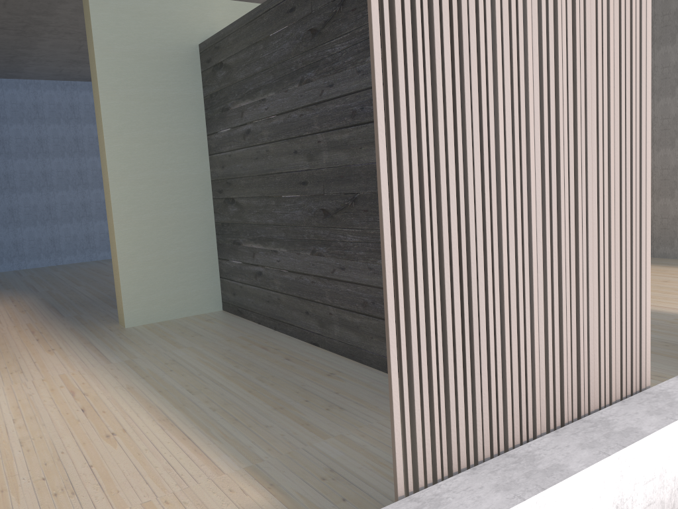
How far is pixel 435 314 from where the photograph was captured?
4.76 feet

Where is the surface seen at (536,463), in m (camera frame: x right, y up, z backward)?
(0.51, -0.54, -1.51)

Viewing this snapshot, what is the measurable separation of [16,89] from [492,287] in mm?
9008

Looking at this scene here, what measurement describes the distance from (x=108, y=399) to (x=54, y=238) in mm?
6861

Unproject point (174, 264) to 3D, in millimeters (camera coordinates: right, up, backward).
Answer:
(-1305, -81, -4656)

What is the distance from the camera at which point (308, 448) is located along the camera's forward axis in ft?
7.41

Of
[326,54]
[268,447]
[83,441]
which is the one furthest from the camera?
[326,54]

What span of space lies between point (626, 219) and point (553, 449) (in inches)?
30.5

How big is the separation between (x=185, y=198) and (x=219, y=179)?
0.32 meters

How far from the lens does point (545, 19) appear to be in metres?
1.57

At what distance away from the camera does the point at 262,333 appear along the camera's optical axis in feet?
13.3

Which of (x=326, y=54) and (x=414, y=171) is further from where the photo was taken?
(x=326, y=54)

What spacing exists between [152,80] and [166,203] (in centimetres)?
94

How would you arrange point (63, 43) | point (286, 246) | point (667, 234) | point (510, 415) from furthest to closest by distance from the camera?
point (63, 43), point (667, 234), point (286, 246), point (510, 415)

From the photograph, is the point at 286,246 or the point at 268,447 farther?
the point at 286,246

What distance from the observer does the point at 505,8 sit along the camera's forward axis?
1.49 m

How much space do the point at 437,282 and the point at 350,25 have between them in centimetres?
197

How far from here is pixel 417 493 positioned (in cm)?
140

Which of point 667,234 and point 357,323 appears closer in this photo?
point 357,323

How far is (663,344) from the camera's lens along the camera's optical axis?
3.24 metres

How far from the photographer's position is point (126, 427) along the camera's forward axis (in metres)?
2.57

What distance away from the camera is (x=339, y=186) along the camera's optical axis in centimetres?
322

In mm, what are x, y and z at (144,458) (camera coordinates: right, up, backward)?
(-752, -785, -2265)
